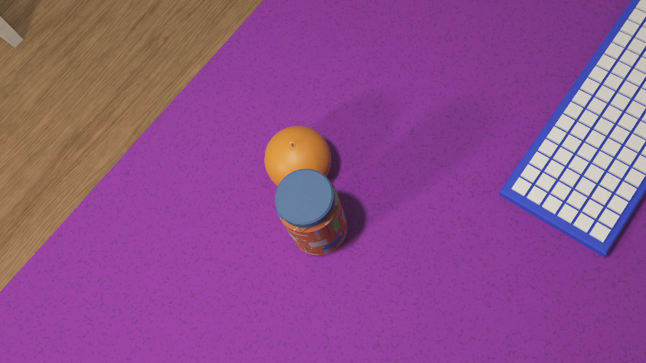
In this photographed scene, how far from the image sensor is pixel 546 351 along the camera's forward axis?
697 mm

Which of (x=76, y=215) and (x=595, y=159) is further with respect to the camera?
(x=76, y=215)

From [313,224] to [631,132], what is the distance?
0.39 m

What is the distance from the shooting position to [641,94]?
0.77m

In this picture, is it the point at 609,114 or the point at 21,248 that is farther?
the point at 21,248

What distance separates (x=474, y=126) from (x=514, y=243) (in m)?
0.15

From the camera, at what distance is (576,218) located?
0.73 m

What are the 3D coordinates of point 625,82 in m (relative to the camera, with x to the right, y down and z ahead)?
(0.354, -0.116, 0.778)

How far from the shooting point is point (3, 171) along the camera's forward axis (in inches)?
68.04

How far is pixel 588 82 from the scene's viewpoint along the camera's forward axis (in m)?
0.78

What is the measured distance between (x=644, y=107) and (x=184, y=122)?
55.8 centimetres

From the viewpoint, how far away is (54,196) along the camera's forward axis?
1.68 meters

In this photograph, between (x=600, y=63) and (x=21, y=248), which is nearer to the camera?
(x=600, y=63)

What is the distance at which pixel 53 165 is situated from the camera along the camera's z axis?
1.71 meters

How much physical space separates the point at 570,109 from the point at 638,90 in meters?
0.08

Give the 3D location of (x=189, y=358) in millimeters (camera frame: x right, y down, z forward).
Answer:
(-151, 199, 746)

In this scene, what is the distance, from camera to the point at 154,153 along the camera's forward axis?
850 mm
